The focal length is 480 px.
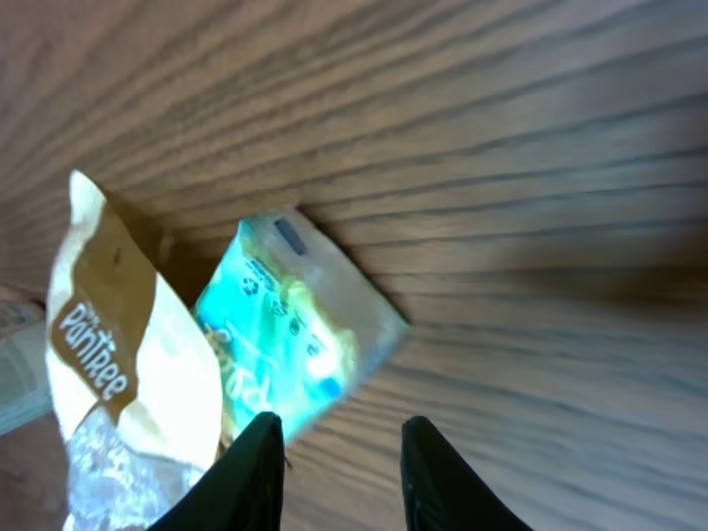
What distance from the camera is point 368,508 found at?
164 mm

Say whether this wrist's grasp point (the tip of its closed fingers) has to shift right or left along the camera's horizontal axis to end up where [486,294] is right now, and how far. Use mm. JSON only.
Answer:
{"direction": "right", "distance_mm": 35}

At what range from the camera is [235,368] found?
130mm

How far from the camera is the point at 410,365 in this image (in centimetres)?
13.9

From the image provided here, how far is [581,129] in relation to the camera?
10.1cm

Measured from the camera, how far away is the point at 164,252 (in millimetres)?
192

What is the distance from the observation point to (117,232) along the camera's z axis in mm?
171

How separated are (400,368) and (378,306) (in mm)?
22

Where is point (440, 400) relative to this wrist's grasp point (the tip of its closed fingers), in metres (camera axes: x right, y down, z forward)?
(0.026, 0.004, 0.042)

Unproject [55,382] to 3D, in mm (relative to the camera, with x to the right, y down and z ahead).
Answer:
(-127, 50, 200)

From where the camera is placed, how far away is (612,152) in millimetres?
99

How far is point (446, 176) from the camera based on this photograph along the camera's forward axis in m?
0.120

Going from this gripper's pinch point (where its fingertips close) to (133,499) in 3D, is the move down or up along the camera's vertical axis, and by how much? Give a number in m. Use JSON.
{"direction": "down", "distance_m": 0.072}

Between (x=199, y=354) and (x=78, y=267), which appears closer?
(x=199, y=354)

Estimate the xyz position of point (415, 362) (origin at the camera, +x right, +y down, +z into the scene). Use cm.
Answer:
(1.8, 2.8, 13.8)

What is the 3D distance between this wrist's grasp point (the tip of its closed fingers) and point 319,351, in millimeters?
29

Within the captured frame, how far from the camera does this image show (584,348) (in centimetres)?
11.2

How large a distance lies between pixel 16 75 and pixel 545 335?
0.839 feet

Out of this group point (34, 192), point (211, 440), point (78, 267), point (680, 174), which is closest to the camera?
point (680, 174)

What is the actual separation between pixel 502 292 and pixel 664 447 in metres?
0.049

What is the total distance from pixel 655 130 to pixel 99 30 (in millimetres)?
190

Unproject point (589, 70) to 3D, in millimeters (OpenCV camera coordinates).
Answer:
(48, -40, 98)

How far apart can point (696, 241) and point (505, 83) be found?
5.1cm

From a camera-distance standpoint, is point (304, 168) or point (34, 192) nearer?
point (304, 168)

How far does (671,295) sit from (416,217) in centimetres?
6.0

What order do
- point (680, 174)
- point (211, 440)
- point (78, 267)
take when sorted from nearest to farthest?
point (680, 174), point (211, 440), point (78, 267)
